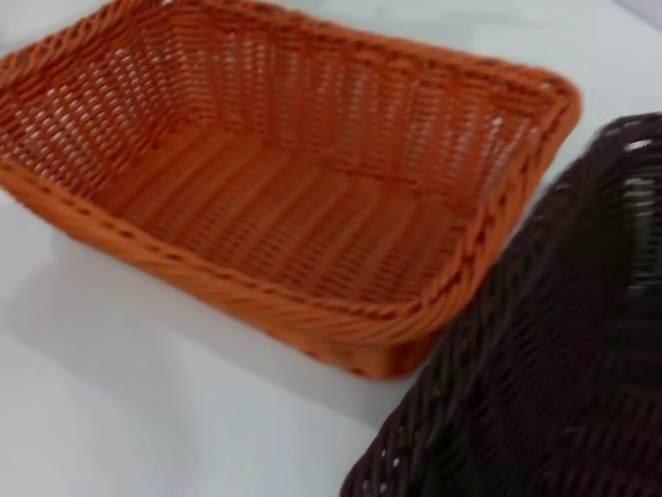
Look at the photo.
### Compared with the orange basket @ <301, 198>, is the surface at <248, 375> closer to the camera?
Yes

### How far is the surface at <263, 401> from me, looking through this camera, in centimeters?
30.9 centimeters

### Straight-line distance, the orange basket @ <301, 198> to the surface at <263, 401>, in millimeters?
137 millimeters

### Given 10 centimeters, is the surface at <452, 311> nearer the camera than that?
No

